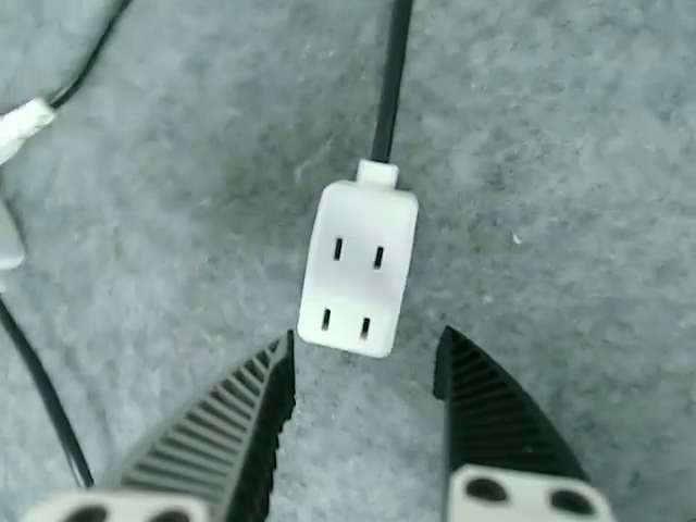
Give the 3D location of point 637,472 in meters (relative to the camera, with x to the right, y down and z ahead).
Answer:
(0.094, 0.068, 0.158)

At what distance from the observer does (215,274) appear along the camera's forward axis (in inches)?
6.83

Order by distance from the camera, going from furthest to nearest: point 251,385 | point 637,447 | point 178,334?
point 178,334 > point 637,447 > point 251,385

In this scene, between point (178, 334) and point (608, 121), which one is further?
point (178, 334)

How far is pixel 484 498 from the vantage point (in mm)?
73

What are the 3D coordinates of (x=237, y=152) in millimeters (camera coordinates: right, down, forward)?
(-36, -37, 165)

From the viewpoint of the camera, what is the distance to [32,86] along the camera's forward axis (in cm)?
17.6

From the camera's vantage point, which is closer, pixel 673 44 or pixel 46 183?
pixel 673 44

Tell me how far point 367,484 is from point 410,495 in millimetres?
16

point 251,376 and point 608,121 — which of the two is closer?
point 251,376

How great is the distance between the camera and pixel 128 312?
182 millimetres

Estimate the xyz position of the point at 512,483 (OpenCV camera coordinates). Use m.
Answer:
(0.025, 0.033, 0.074)

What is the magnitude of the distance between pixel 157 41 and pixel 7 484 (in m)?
0.19

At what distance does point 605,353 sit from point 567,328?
1.4cm

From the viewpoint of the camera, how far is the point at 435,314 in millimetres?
161

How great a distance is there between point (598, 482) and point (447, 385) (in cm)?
9.4

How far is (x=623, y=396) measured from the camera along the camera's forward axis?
15.4cm

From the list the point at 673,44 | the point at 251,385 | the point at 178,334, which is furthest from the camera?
the point at 178,334

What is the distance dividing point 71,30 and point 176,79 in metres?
0.04

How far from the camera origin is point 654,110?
0.458 ft

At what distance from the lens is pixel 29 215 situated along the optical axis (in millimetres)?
184

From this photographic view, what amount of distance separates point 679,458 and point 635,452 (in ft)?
0.04

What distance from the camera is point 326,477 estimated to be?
6.98 inches
